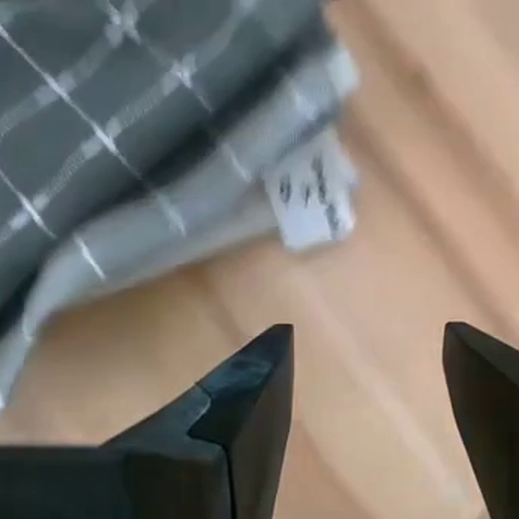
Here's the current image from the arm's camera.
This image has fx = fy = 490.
[request] To aim at the white label seen at (312,195), where should the TCP go, across and up or down, in cm?
[reply] Translate 1.7 cm left and 0.0 cm up.
[request] how far till the fingertips are even with the white label seen at (312,195)
Use cm.
[reply] That'd be 17.0 cm.
